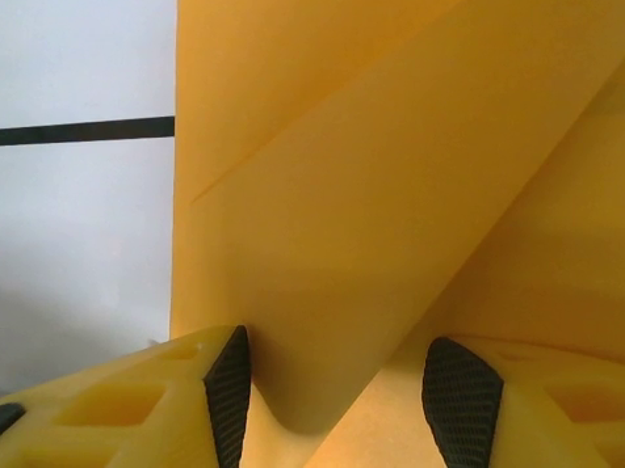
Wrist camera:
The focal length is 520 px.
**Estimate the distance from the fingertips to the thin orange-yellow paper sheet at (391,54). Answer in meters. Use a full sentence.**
Measured at the fingertips, my distance to the thin orange-yellow paper sheet at (391,54) is 0.054 m.

